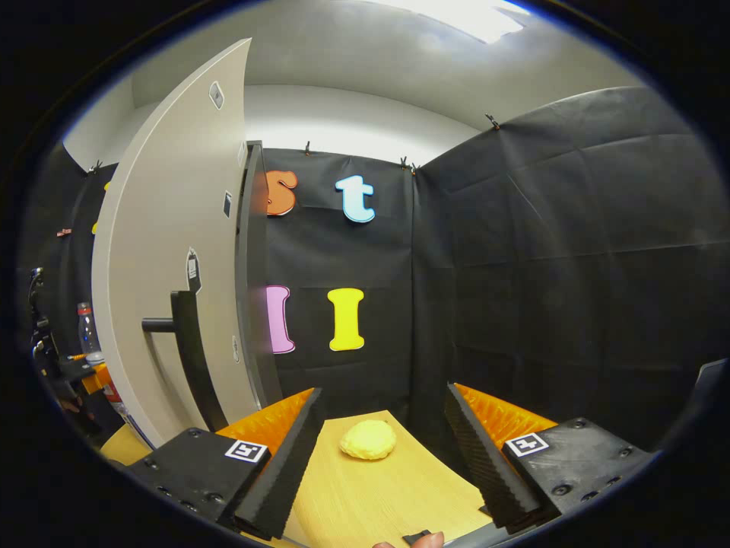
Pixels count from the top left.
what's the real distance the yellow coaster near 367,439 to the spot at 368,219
87.5 cm

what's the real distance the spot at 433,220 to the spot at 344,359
73.0 cm

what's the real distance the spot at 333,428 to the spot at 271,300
53.9 cm

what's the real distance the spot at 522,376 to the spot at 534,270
32.7 cm

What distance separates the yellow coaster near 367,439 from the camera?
47.4 cm

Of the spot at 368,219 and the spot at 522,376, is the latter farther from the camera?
no

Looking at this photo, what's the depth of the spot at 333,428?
63.4 cm

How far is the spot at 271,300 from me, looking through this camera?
82.4 cm

